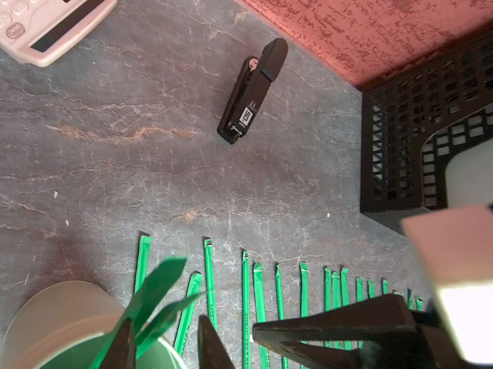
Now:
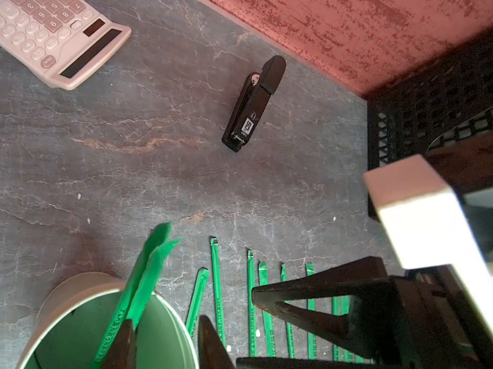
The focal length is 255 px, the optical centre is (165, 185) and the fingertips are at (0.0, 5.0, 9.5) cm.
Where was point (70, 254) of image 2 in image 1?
[46, 262]
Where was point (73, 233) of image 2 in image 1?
[48, 238]
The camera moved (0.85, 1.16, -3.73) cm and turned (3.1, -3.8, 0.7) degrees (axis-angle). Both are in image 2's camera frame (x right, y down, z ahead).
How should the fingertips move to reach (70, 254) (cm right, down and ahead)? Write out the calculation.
Match in image 1: (46, 262)
Lens distortion: small
Without the rotation = (46, 262) rotated by (-3.1, 3.8, -0.7) degrees = (65, 276)
Disparity in y = 276 − 254 = 22 px
Pixels from centre = 276 − 185 = 91 px
Depth = (focal length × move down − pixels from centre × move ahead) ÷ disparity = (255 × 1.16 − 91 × (-3.73)) ÷ 22 = (295.8 − (-339.43)) ÷ 22 = 635.23 ÷ 22 = 28.9 cm
Right of the camera ≈ -10.8 cm
Down from the camera ≈ 7.3 cm
Offset = (right, down, depth) − fingertips = (-10.8, 7.3, 28.9) − (0.0, 5.0, 9.5) = (-10.8, 2.3, 19.4) cm
Is that point where the fingertips would close? no
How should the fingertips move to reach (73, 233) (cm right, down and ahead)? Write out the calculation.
Match in image 1: (48, 238)
Lens distortion: small
Without the rotation = (48, 238) rotated by (-3.1, 3.8, -0.7) degrees = (67, 252)
Disparity in y = 252 − 233 = 19 px
Pixels from centre = 252 − 185 = 67 px
Depth = (focal length × move down − pixels from centre × move ahead) ÷ disparity = (255 × 1.16 − 67 × (-3.73)) ÷ 19 = (295.8 − (-249.91)) ÷ 19 = 545.71 ÷ 19 = 28.7 cm
Right of the camera ≈ -10.4 cm
Down from the camera ≈ 5.0 cm
Offset = (right, down, depth) − fingertips = (-10.4, 5.0, 28.7) − (0.0, 5.0, 9.5) = (-10.4, 0.0, 19.2) cm
Is that point where the fingertips would close? no
